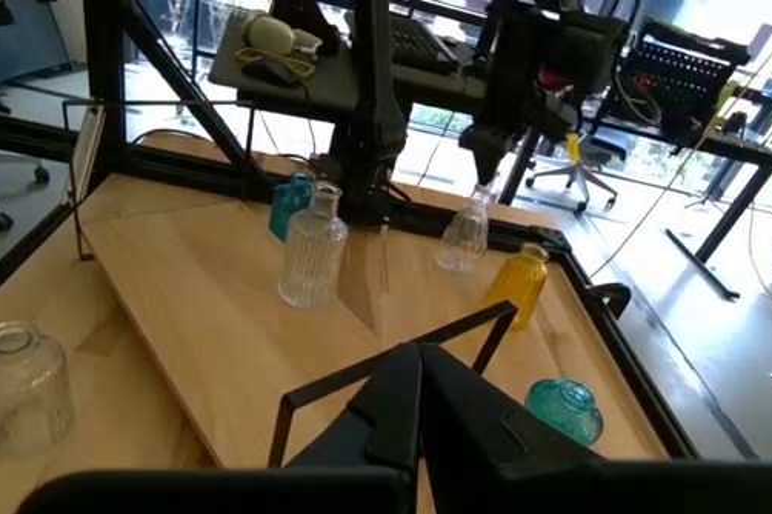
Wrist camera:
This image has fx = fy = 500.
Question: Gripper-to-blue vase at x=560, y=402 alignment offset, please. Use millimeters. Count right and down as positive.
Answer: (151, 199)

